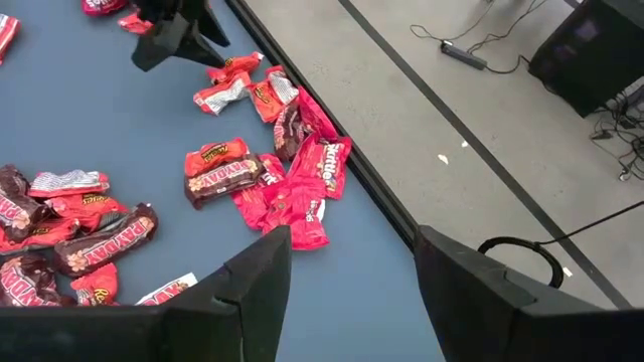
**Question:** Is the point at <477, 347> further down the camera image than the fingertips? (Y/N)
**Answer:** Y

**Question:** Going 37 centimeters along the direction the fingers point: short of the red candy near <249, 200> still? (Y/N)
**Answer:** N

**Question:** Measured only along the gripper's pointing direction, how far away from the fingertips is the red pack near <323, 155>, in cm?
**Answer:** 29.3 centimeters

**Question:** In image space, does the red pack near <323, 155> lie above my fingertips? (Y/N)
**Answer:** Y

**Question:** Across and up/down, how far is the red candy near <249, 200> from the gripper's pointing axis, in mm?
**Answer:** left: 97 millimeters; down: 94 millimeters

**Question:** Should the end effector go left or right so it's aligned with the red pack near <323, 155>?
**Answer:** left

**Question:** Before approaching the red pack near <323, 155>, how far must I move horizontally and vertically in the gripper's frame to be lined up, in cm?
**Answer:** left: 1.2 centimeters; down: 5.4 centimeters

